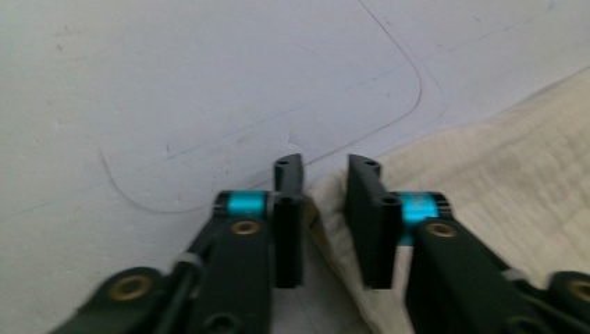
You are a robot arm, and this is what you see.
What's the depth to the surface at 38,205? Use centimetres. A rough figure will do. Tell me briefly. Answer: About 10 cm.
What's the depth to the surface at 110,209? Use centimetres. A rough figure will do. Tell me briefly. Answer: About 10 cm.
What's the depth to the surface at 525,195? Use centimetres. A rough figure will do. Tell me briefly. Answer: About 11 cm.
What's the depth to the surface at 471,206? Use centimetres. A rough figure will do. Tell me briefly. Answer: About 10 cm.
